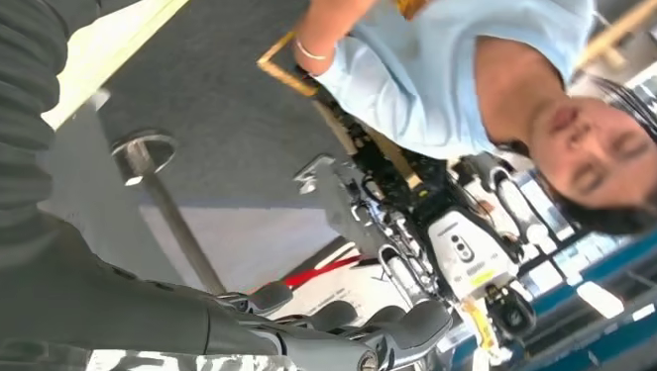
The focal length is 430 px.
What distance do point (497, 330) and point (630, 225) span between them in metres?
1.395

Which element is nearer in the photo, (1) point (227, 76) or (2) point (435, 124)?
(2) point (435, 124)

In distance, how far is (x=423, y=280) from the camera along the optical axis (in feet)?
6.213

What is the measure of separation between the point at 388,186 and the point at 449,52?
1321mm

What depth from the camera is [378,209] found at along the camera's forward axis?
6.650 feet

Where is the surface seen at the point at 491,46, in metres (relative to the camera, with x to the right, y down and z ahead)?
(0.259, -0.220, 0.683)

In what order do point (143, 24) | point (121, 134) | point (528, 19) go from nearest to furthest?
point (143, 24) < point (528, 19) < point (121, 134)

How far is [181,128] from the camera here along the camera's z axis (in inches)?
84.40

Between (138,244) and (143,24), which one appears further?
(138,244)

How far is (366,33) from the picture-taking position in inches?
30.04

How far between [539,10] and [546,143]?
216 millimetres

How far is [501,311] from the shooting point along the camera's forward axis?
178.5cm

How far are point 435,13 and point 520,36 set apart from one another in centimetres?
14.0

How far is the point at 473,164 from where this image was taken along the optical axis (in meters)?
1.895

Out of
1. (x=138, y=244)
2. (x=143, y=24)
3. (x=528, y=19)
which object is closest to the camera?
(x=143, y=24)

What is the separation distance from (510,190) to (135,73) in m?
1.585

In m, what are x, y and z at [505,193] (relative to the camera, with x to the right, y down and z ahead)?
(0.755, 0.034, 1.794)

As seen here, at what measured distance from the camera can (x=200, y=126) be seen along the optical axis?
222.2 cm

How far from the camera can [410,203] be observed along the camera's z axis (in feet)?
6.377

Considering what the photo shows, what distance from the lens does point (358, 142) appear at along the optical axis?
2.159 meters

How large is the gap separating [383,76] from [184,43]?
123.8 centimetres

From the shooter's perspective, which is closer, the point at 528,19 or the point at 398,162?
the point at 528,19

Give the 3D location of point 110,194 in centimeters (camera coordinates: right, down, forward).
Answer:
(-70.9, 3.0, 140.6)
